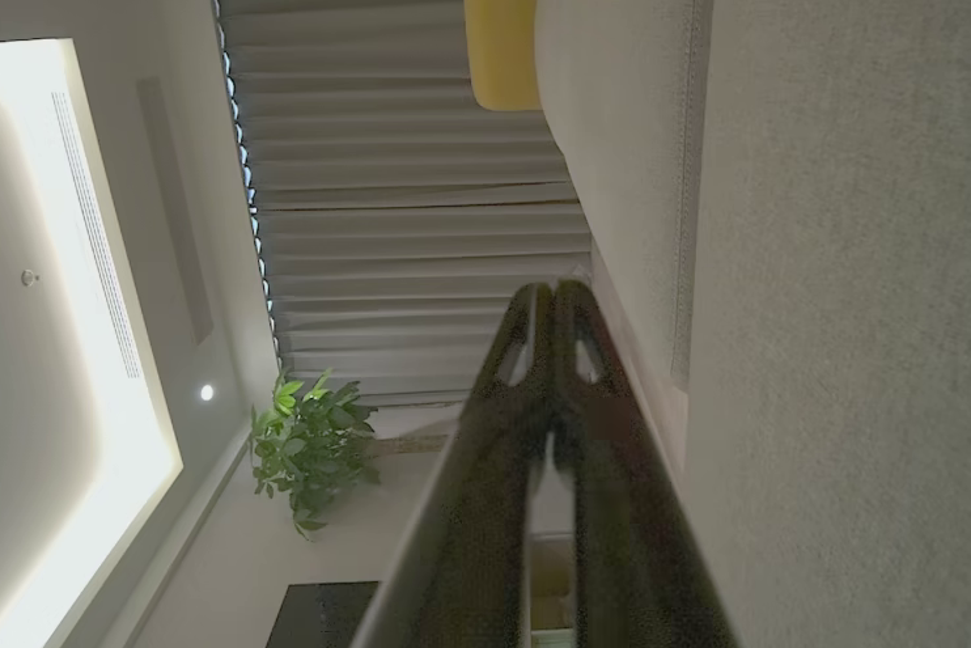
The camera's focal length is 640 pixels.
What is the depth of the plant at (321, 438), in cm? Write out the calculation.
True size ≈ 70.4 cm
Endpoints: (255, 490), (363, 406)
Apparent size = sqrt((363 - 255)^2 + (490 - 406)^2) = 137 px
Depth = focal length * true size / apparent size = 640 * 70.4 / 137 = 328.9 cm
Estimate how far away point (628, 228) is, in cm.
74.0
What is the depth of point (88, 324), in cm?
271.7
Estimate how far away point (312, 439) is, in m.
3.363
